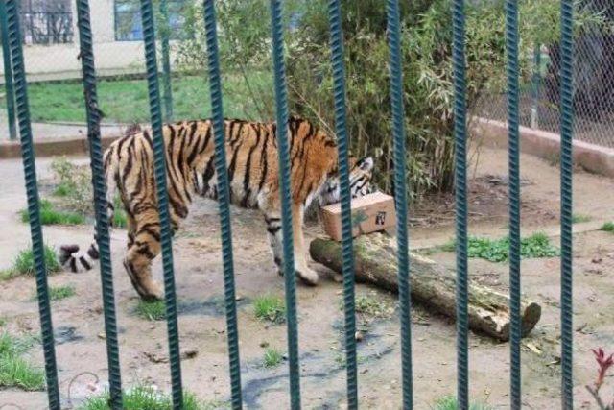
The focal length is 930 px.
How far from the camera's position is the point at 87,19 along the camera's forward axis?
9.26ft

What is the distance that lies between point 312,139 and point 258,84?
95.9 inches

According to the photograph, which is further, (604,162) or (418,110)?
(604,162)

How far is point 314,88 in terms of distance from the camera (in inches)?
363

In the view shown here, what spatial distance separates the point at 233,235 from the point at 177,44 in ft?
10.2

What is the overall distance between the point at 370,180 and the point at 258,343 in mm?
2777

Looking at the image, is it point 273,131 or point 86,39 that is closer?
point 86,39

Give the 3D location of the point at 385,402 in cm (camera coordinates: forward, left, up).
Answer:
(486, -41, -103)

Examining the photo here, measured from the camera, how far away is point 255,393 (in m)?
5.03

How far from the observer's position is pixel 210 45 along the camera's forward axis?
2.95 meters

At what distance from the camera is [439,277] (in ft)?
20.3

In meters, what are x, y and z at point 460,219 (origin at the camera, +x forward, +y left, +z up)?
(3.23, -0.53, -0.05)

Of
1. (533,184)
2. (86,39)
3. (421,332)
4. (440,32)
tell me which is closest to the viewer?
(86,39)

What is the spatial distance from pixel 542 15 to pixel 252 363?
529cm

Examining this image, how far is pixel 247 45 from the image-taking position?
903 cm

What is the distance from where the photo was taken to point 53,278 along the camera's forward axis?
7.13m

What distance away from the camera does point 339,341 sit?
5.84 meters

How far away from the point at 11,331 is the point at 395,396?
8.40 feet

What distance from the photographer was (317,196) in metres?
7.32

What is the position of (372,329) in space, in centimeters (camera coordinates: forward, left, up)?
(601, -42, -81)

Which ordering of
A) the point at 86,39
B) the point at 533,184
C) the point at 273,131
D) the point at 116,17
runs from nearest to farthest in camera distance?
1. the point at 86,39
2. the point at 273,131
3. the point at 533,184
4. the point at 116,17

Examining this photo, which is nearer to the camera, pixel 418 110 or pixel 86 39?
pixel 86 39

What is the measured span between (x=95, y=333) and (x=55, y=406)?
9.71 ft
